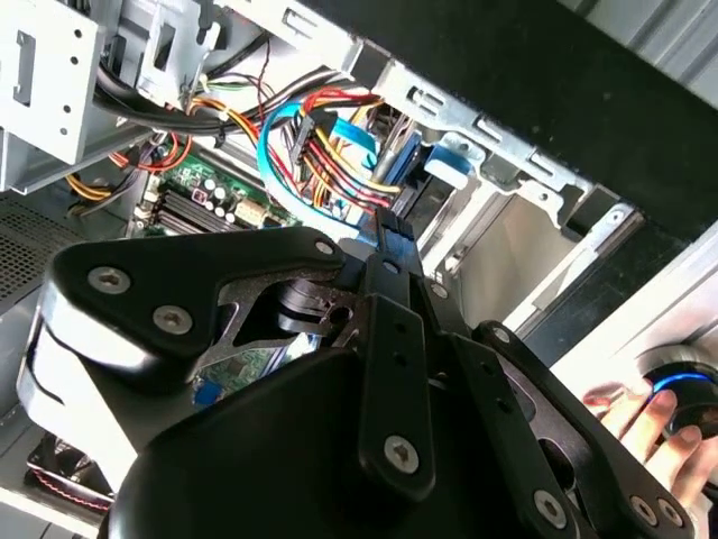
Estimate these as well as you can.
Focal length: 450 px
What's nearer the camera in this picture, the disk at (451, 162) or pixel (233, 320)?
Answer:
pixel (233, 320)
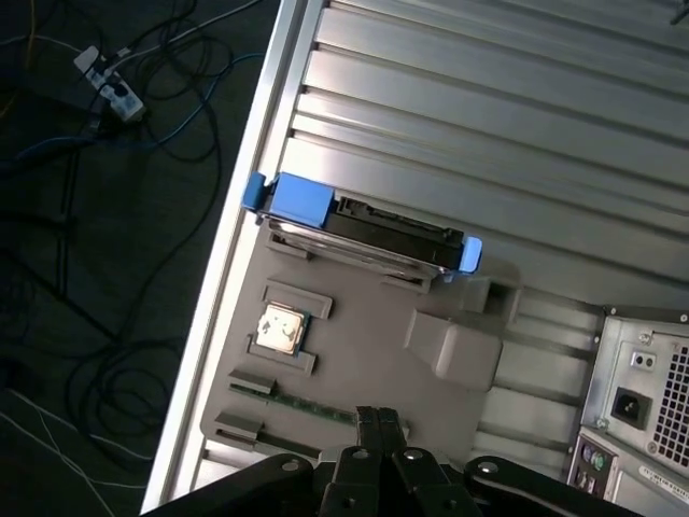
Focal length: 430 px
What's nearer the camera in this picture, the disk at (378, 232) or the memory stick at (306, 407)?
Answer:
disk
